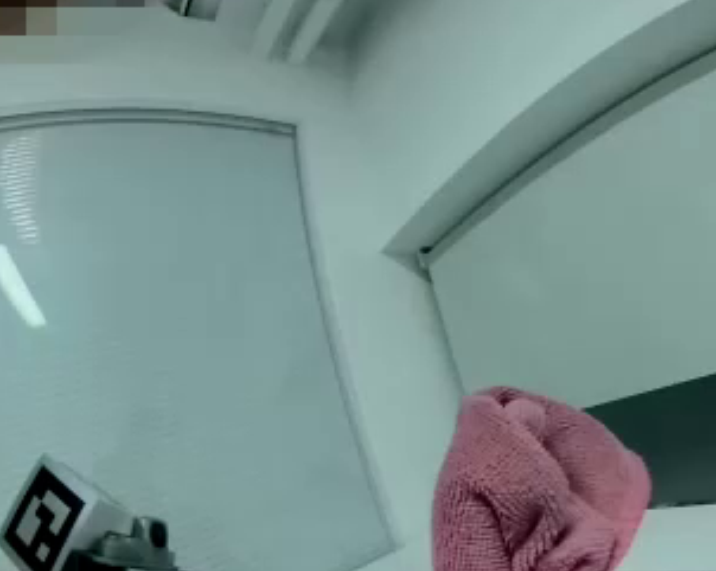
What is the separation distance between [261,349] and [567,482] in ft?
3.682

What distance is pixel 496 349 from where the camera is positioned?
3.622 ft

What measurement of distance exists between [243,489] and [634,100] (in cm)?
144.3

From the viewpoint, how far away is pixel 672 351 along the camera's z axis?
1.985 feet

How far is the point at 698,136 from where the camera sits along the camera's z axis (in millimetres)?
618

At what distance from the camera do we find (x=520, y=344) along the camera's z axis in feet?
3.336

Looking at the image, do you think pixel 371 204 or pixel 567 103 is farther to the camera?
pixel 371 204

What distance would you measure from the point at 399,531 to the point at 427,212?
41.46 inches

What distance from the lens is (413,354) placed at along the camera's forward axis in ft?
4.186

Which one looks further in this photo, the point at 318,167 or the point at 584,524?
the point at 318,167

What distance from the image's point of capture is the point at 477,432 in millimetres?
84

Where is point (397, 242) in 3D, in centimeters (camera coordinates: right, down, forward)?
(14.1, -16.2, 142.8)

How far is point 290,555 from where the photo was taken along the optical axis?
2.723 ft

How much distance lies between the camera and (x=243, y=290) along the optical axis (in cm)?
121.4

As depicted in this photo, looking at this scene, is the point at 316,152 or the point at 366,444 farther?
the point at 316,152

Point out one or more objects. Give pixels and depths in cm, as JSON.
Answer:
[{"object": "pink cloth", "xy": [527, 508], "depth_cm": 6.6}]

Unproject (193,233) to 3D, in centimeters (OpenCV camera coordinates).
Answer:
(-52.5, -18.1, 125.4)

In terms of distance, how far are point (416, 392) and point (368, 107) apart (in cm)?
128.4
